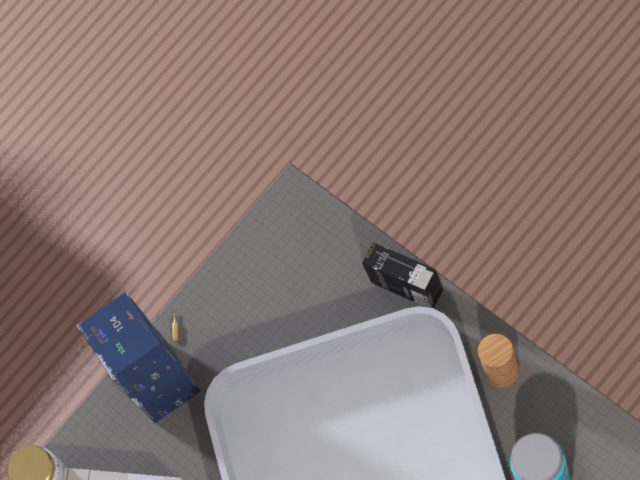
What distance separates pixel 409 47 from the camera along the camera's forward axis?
354.5 cm

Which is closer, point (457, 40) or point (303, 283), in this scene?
point (303, 283)

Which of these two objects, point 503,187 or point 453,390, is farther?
point 503,187

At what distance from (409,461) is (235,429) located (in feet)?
0.71

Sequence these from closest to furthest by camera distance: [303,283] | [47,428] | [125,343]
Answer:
[125,343] → [303,283] → [47,428]

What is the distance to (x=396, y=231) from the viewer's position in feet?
11.24

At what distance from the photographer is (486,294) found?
11.008 ft

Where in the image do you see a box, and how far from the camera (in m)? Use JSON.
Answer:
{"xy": [402, 275], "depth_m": 2.353}

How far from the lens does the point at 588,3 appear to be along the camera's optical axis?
351.2cm

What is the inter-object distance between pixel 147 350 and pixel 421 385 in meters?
0.34

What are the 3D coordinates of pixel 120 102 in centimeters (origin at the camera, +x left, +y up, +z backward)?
(36.2, 24.9, -361.1)

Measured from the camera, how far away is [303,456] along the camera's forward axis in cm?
237.0

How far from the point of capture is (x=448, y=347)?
7.826 feet

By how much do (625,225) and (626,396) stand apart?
0.30m

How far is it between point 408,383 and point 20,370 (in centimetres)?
125.1

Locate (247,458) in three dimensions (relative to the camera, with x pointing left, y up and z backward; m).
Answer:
(0.087, -0.261, -2.382)

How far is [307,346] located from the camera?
7.747ft

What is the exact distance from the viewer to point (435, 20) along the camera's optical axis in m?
3.56
